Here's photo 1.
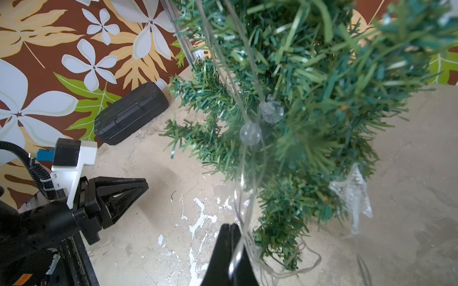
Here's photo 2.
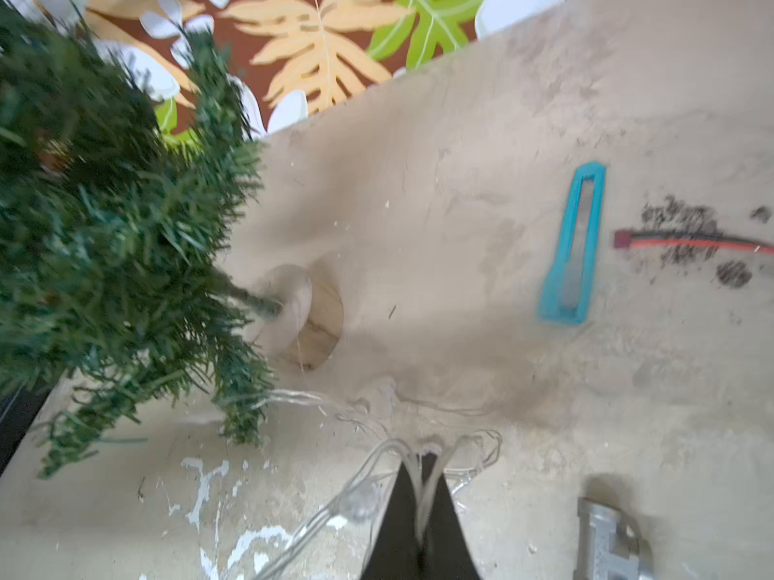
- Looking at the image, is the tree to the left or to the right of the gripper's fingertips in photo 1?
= right
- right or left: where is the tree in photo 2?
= left
